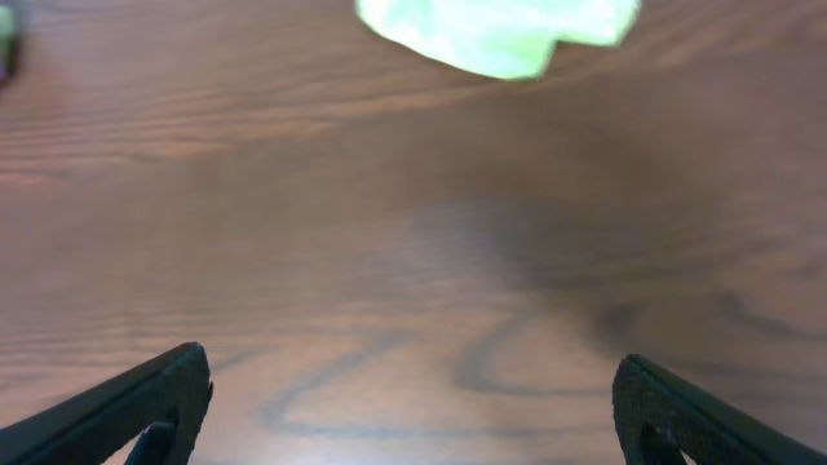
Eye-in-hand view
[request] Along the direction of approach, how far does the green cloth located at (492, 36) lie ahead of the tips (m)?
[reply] 0.310 metres forward.
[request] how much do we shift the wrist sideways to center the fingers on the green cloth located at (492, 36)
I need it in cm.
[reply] About 6.7 centimetres right, I think.
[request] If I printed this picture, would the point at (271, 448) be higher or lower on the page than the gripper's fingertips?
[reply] The point at (271, 448) is lower in the picture.
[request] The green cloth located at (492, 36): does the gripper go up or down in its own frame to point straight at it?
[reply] Go up.
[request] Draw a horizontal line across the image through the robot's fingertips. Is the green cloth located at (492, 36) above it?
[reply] Yes.
